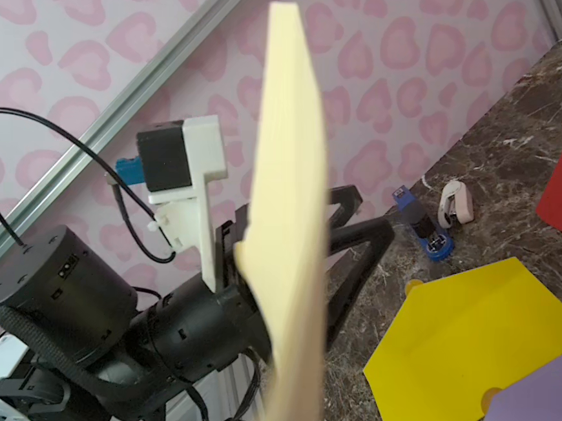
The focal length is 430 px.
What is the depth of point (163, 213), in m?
0.25
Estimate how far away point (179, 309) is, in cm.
26.8
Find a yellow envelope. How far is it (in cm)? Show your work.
Location: (481, 326)
Edge pixels: (377, 405), (541, 283)
Size in pixels = √((541 − 377)² + (405 − 283)²) = 204 px
Actual size ≈ 21.8 cm
Distance from the camera = focal length × actual size / size in pixels = 430 × 21.8 / 204 = 46.0 cm
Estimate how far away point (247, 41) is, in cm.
62.6
